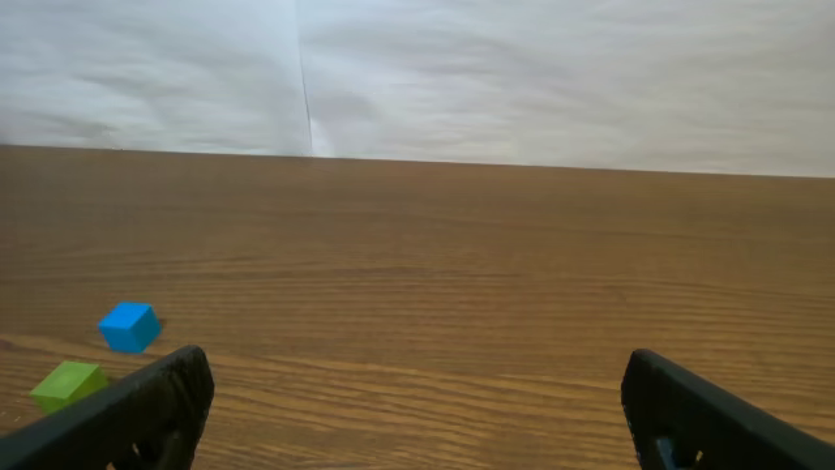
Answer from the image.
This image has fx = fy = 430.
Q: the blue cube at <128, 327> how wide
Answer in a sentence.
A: The real width of the blue cube at <128, 327> is roughly 4.0 centimeters.
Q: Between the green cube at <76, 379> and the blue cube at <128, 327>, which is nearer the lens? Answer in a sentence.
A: From the camera's viewpoint, the closer of the blue cube at <128, 327> and the green cube at <76, 379> is the green cube.
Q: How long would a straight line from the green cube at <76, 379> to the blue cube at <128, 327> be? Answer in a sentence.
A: The green cube at <76, 379> and the blue cube at <128, 327> sit about 5.0 centimeters from each other.
